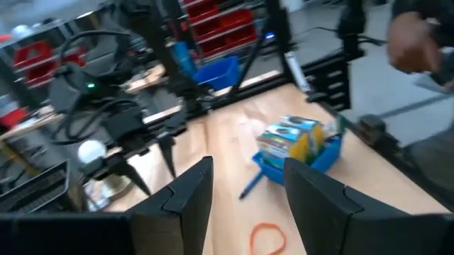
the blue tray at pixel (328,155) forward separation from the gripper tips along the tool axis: 27cm
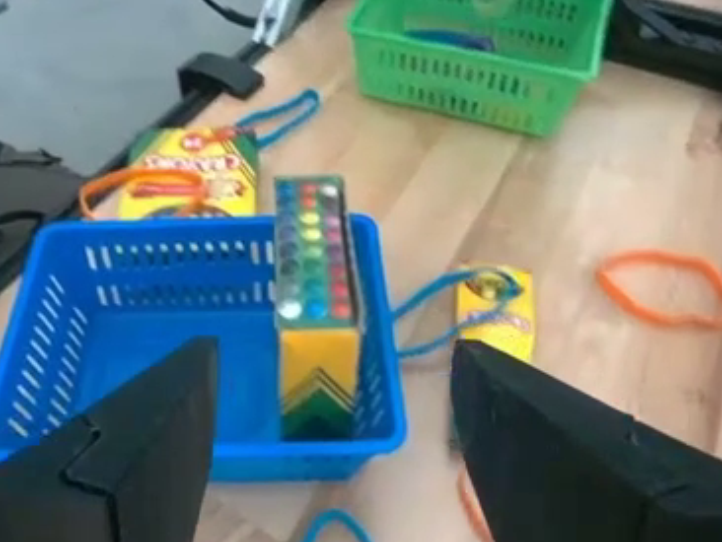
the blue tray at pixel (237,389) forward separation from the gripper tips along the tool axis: 16cm
